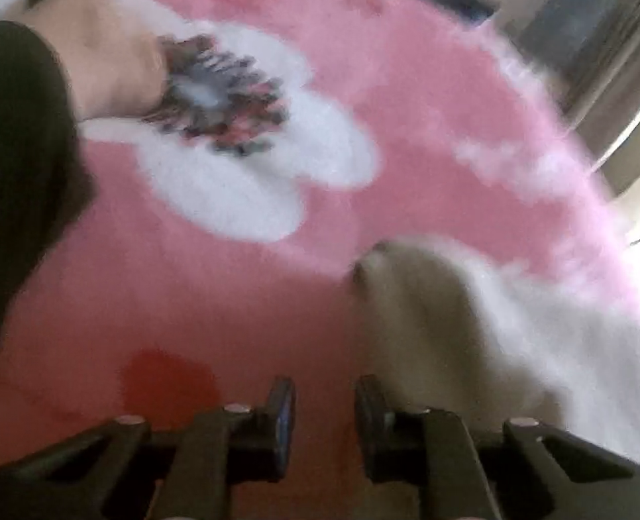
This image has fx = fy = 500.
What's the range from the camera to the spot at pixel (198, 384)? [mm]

roughly 188 mm

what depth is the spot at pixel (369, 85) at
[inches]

roughly 16.5 in

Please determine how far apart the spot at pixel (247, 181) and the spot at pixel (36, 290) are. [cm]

roughly 13.6 cm

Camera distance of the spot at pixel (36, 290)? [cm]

roughly 18.0 cm

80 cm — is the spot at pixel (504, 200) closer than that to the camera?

yes

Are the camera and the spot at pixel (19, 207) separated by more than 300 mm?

no

